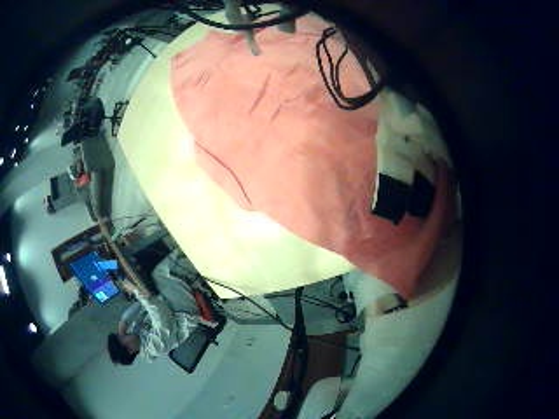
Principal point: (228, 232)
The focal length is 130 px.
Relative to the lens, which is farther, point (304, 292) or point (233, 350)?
point (233, 350)

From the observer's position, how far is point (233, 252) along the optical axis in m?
0.311

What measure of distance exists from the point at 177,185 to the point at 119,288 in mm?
1997

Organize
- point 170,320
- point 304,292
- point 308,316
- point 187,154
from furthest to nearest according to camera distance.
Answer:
point 170,320 > point 308,316 > point 304,292 > point 187,154

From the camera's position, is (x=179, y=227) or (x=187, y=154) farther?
(x=179, y=227)

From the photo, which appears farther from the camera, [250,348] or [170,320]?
[250,348]

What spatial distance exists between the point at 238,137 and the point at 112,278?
7.141 feet

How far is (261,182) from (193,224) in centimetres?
20.9

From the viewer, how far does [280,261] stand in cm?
26.0

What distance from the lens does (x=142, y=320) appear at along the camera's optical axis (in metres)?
0.905

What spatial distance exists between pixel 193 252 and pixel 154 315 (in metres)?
0.747

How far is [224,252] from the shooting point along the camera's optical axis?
1.065ft

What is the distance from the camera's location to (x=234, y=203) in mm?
253

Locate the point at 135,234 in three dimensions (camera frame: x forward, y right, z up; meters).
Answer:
(2.128, -1.739, -0.045)

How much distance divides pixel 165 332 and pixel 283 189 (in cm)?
108.7

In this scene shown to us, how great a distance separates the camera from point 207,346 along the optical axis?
3.087ft

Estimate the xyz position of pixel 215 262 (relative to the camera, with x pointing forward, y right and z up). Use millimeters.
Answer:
(357, -35, -85)

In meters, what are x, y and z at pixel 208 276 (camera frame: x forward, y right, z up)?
(0.403, -0.063, -0.142)

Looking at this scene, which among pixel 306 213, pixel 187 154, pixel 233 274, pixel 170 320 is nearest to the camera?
pixel 306 213

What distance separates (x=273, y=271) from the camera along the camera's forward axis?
28.0 cm

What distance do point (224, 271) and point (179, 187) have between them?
0.253 meters

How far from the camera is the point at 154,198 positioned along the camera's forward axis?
14.57 inches

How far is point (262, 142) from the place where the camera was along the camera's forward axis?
160 millimetres
